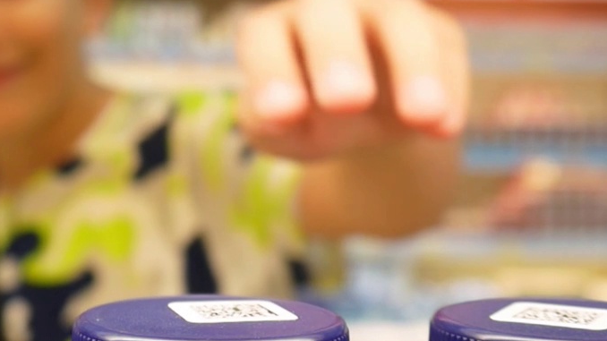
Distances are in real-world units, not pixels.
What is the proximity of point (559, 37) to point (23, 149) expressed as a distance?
2.01m

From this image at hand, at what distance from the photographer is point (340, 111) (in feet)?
2.38

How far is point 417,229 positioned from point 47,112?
0.63 meters

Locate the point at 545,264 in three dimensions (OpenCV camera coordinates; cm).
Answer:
(76, 30, 353)

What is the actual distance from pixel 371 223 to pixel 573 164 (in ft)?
6.80

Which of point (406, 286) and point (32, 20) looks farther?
point (406, 286)

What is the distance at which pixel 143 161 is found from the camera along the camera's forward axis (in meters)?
1.65

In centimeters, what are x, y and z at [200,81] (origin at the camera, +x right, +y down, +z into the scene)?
(-33, -28, 345)

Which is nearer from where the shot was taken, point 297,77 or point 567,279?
point 297,77

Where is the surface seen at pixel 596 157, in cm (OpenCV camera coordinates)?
(85, -4, 327)

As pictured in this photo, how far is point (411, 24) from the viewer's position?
33.5 inches

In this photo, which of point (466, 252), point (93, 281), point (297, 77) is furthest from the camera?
point (466, 252)

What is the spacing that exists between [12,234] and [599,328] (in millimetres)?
1205

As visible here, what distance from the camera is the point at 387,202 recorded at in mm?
1316

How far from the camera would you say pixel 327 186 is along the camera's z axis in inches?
53.6

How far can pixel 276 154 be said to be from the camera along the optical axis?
3.11ft

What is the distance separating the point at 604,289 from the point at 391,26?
2698 mm

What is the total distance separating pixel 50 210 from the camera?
1.64 m

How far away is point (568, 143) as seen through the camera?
10.8ft

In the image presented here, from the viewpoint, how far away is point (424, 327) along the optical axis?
317 cm

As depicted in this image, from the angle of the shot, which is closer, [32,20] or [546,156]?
[32,20]

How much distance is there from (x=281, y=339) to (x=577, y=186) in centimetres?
293

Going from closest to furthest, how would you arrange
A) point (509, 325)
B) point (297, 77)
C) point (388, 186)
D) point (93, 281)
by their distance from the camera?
1. point (509, 325)
2. point (297, 77)
3. point (388, 186)
4. point (93, 281)
